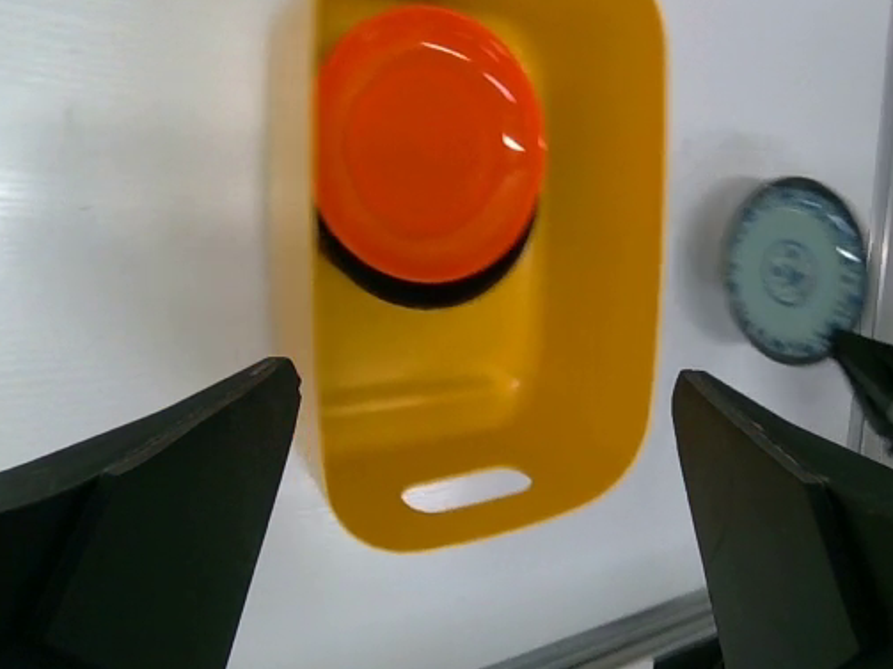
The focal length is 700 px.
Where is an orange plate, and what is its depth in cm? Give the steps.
Position in the image: (428, 169)
Endpoints: (422, 281), (439, 8)
Apparent size = sqrt((439 - 422)**2 + (281 - 8)**2) = 274 px
True size ~ 14.9 cm
Depth = focal length * true size / apparent size = 700 * 14.9 / 274 = 38.1 cm
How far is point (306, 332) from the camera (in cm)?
31.5
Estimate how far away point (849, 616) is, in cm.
7.1
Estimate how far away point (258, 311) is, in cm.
40.2
